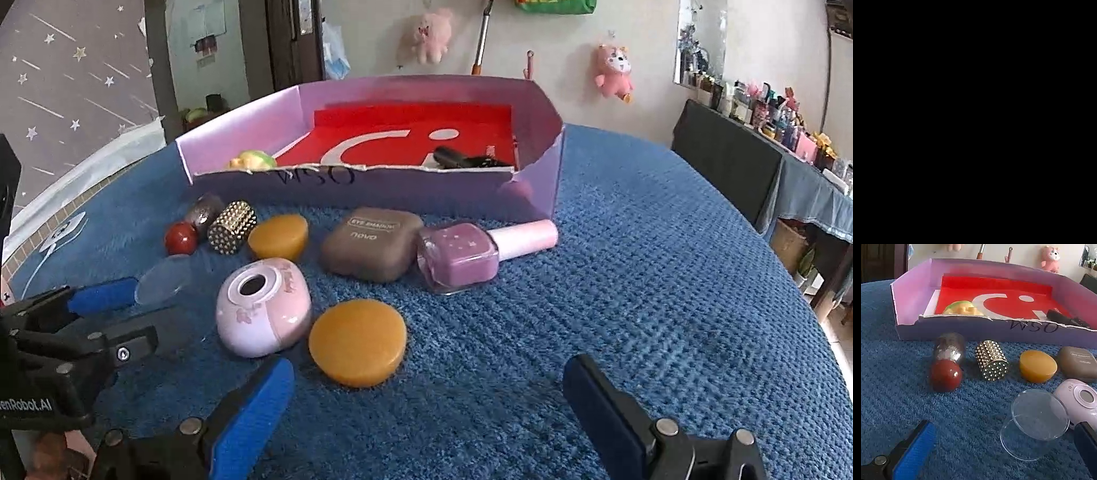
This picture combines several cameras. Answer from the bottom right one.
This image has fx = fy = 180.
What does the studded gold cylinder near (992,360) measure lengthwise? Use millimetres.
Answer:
I make the studded gold cylinder near (992,360) about 39 mm.
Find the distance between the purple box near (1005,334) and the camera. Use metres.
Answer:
Roughly 0.20 m from the viewpoint.
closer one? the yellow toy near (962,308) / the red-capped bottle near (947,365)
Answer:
The red-capped bottle.
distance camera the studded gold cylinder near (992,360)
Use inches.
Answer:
6 in or so.
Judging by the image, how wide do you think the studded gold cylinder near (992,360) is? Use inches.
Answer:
Probably around 1 in.
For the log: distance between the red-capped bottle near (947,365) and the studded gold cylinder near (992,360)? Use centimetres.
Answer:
roughly 4 cm
